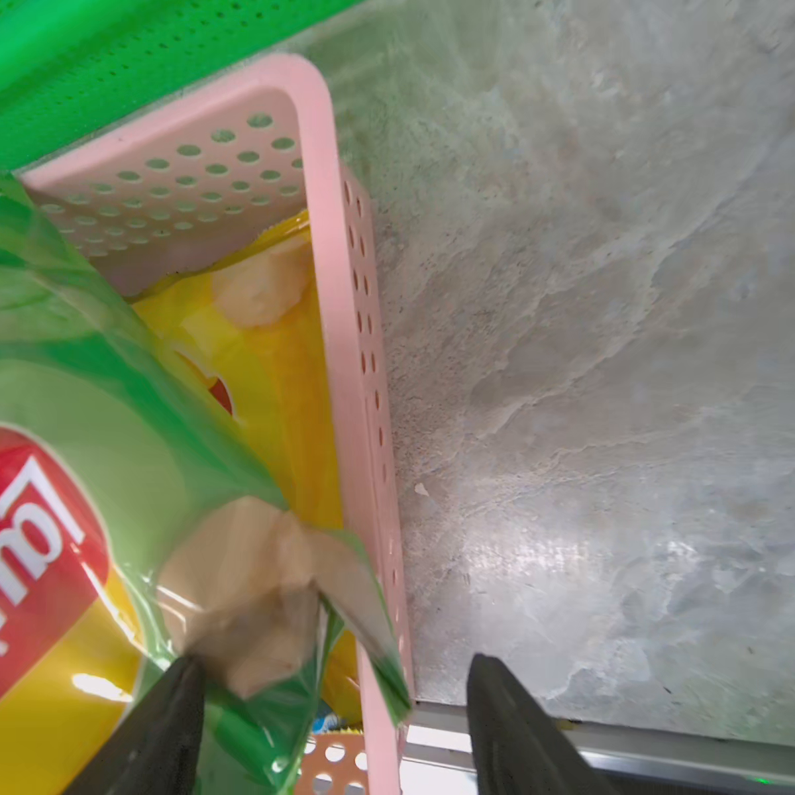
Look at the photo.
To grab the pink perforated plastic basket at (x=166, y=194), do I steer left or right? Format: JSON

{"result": "left"}

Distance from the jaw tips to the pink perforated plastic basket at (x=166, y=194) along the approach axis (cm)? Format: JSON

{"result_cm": 13.3}

